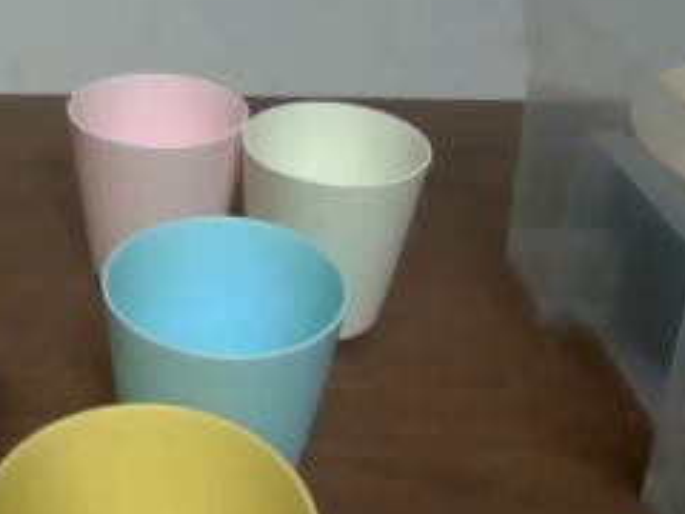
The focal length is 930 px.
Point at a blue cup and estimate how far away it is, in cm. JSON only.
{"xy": [224, 292], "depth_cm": 32.2}
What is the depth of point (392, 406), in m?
0.37
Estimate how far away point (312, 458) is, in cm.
34.1
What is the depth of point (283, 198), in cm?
35.1
